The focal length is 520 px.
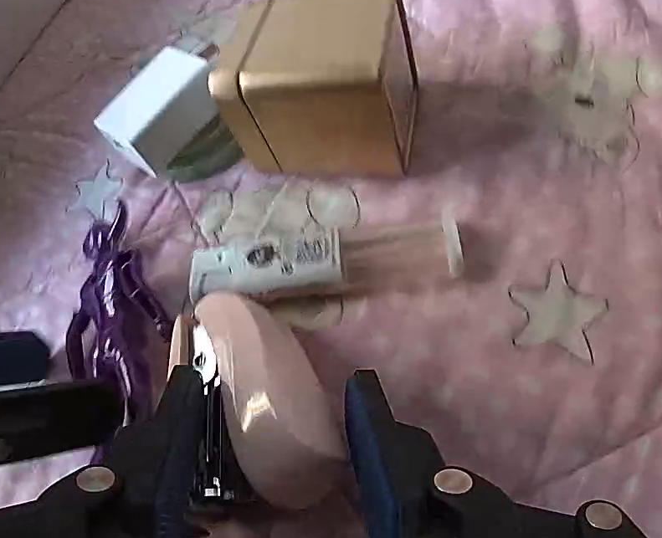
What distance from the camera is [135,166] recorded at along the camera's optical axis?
19.3 cm

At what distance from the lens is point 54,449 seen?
0.106 m

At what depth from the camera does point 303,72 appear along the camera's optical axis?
131 millimetres

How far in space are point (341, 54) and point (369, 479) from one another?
0.341 feet

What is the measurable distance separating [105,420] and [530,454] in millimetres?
109

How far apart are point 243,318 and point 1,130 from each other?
0.719 ft

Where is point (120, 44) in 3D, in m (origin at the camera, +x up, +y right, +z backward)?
(0.121, -0.112, -0.242)

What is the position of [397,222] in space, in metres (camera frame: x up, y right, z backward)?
(0.014, 0.020, -0.154)

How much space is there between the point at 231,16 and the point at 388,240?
0.152 m

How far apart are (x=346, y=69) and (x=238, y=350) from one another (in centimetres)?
7.6

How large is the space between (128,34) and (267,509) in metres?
0.244

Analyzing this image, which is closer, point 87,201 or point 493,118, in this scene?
point 493,118

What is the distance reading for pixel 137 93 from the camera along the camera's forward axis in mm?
170

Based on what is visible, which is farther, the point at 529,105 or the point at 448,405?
the point at 529,105

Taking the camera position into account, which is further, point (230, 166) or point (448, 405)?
point (230, 166)

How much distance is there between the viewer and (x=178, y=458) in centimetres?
8.6

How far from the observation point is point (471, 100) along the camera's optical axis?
0.168 meters

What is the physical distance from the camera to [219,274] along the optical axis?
5.89 inches

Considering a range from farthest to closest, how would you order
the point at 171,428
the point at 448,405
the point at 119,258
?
the point at 119,258 → the point at 448,405 → the point at 171,428

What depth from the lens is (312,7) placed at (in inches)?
5.60

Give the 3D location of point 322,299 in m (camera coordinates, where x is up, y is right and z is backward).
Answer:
(-0.009, -0.002, -0.149)

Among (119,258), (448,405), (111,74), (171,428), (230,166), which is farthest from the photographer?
(111,74)

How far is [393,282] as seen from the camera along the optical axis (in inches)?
5.71
